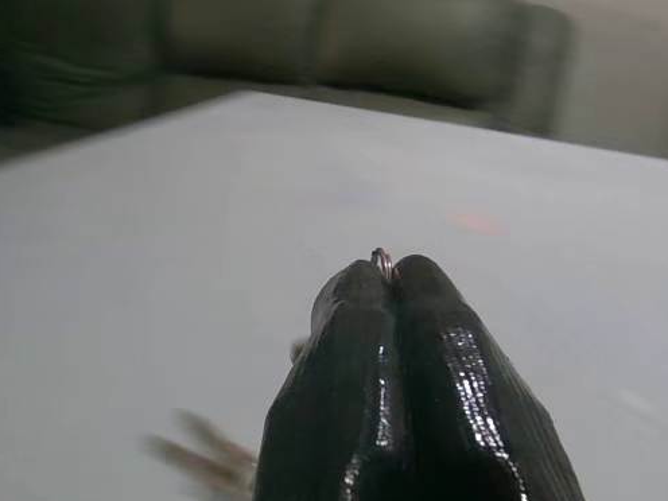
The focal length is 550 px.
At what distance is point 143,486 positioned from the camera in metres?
0.183

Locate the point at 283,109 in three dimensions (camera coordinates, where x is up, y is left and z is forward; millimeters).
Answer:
(212, 76, 823)

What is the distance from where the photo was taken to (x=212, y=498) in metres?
0.181

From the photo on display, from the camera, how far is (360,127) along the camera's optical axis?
2.695ft

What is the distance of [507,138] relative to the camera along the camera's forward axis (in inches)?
33.51

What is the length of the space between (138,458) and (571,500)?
17.0cm

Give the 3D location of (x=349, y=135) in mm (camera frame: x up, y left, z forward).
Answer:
(167, -22, 790)

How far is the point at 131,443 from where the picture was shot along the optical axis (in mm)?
199

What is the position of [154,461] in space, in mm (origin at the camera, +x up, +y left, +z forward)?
(-74, 64, 193)

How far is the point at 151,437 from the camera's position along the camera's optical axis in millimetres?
202

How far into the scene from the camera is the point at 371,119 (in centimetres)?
83.4

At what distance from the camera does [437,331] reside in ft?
0.227

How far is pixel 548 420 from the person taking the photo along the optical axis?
2.60 inches

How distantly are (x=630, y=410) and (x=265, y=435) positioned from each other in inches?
9.37

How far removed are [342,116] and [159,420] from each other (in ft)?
2.234
